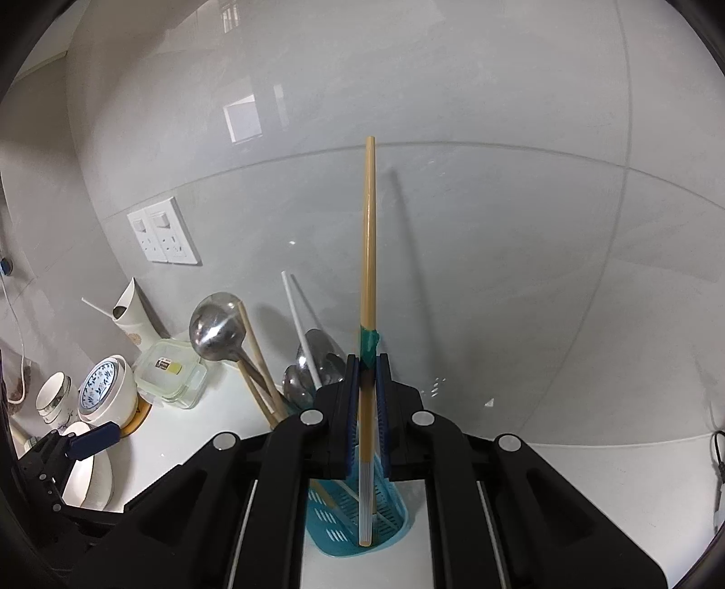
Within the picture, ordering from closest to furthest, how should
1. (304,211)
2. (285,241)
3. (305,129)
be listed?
(305,129) < (304,211) < (285,241)

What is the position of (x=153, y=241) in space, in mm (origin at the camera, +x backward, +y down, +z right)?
(-300, -76, -301)

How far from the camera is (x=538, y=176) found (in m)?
0.120

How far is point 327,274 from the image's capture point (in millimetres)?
225

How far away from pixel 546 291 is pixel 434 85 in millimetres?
144

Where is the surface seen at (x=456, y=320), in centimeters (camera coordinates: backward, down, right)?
(-20.5, 1.9, 6.7)

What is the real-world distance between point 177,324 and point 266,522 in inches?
22.89

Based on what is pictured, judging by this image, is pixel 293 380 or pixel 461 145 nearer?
pixel 461 145

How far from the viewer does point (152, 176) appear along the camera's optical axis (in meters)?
0.230

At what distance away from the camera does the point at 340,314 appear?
0.820ft

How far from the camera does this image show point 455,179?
0.141 m

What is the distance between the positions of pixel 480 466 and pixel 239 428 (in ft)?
1.393

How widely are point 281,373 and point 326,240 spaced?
269mm

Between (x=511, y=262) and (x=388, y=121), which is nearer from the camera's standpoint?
(x=388, y=121)

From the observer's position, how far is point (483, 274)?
17.2 centimetres

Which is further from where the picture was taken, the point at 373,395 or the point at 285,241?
the point at 285,241

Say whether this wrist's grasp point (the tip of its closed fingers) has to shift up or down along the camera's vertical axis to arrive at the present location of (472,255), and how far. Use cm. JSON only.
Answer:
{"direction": "up", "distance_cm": 6.1}

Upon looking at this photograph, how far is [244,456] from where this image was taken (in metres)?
0.062

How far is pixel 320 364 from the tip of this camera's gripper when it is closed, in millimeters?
131

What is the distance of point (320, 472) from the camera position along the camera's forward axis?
0.063m

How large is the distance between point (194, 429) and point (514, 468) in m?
0.502

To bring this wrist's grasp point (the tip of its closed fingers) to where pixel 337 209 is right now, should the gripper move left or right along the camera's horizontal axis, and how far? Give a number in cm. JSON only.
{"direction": "left", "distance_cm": 2.3}

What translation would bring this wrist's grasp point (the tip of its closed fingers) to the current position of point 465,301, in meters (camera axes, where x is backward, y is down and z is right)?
(-0.062, -0.032, 0.068)

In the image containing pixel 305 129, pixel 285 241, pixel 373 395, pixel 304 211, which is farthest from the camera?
pixel 285 241

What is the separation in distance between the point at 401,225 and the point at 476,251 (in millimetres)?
50

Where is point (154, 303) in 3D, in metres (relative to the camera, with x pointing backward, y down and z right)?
(-0.478, 0.017, -0.468)

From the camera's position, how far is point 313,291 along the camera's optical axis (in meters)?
0.244
